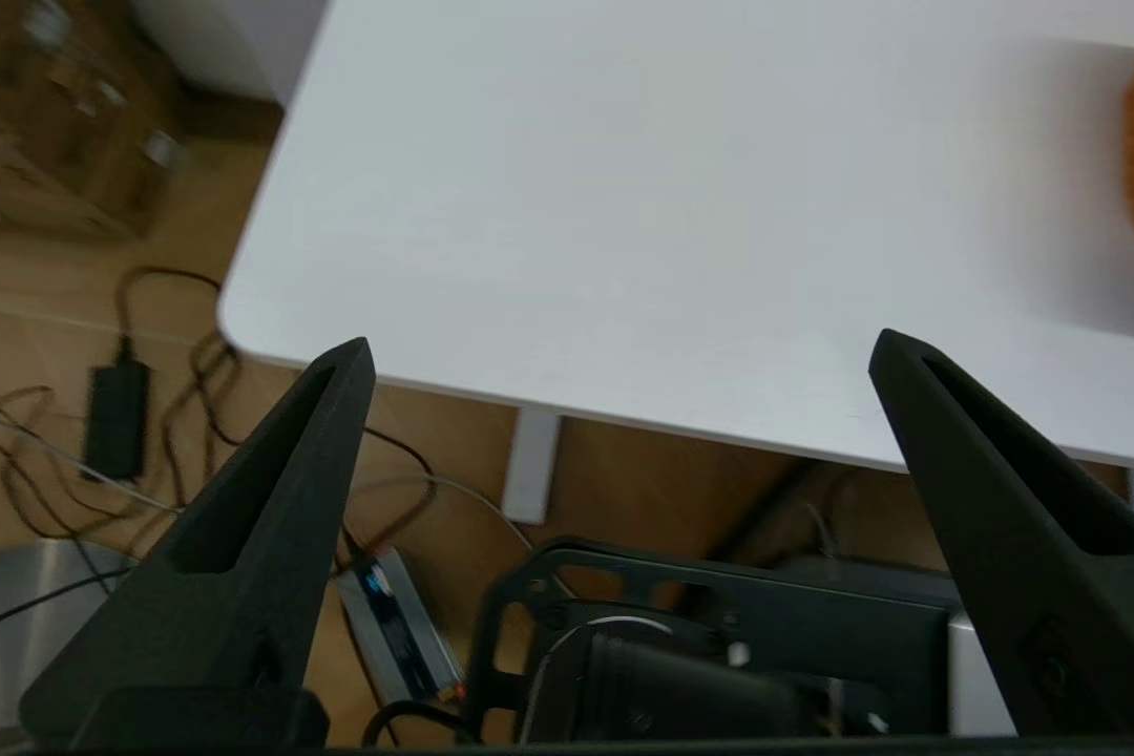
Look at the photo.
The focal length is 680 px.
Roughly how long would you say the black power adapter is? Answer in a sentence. The actual length of the black power adapter is close to 7.7 inches.
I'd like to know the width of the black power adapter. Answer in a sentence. The true width of the black power adapter is 3.2 inches.
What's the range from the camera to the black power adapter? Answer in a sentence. The black power adapter sits 36.2 inches from the camera.
